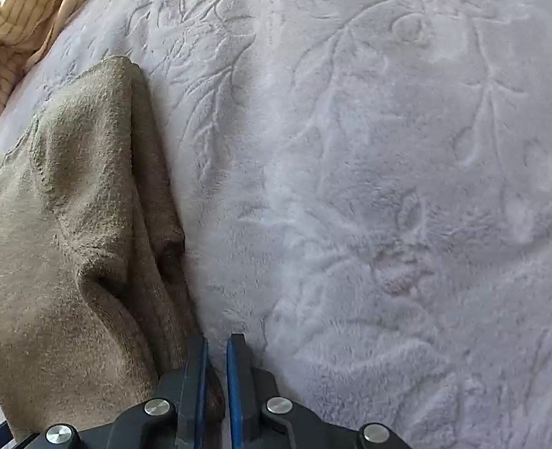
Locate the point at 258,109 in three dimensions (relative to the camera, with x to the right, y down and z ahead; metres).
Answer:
(-0.006, -0.053, 0.139)

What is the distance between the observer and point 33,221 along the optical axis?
16.0cm

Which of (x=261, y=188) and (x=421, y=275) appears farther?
(x=261, y=188)

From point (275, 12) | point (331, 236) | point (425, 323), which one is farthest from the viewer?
point (275, 12)

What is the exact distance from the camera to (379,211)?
0.098 m

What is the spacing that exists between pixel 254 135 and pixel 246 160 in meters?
0.013

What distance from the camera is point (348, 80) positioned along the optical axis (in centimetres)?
11.3

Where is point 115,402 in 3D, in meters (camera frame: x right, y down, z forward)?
(-0.068, 0.078, 0.111)

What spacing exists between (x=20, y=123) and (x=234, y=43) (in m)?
0.284

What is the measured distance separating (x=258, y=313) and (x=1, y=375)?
0.630ft

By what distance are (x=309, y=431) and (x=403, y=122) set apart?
0.316ft

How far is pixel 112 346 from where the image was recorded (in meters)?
0.114

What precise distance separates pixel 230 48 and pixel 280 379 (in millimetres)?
163

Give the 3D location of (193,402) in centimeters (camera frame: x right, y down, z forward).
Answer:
(-2.1, 4.9, 7.5)

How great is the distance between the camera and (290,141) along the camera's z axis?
12.4 centimetres

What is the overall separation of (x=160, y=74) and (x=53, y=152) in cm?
8.4

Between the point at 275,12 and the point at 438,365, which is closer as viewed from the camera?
the point at 438,365

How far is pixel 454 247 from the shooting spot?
8.4 cm

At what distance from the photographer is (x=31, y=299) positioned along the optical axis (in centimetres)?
14.1

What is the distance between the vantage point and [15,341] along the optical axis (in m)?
0.138

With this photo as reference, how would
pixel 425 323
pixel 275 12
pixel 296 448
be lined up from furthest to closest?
pixel 275 12, pixel 425 323, pixel 296 448

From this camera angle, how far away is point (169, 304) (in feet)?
0.411
